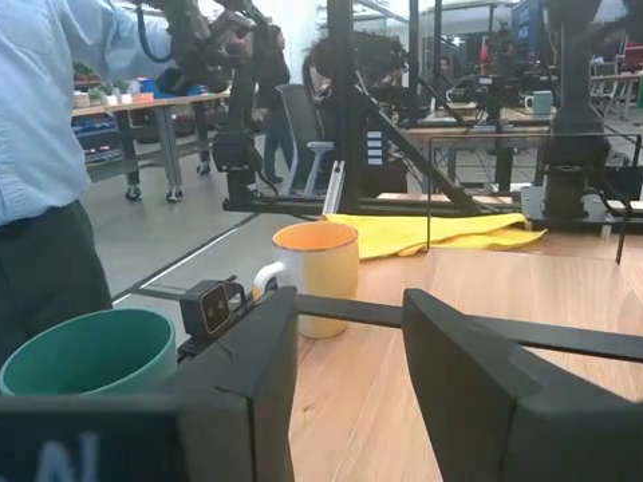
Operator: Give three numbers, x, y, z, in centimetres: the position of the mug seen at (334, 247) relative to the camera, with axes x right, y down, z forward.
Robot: (1.8, 0.5, 40.9)
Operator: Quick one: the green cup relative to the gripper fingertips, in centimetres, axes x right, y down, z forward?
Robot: (-14.4, 5.3, 16.5)
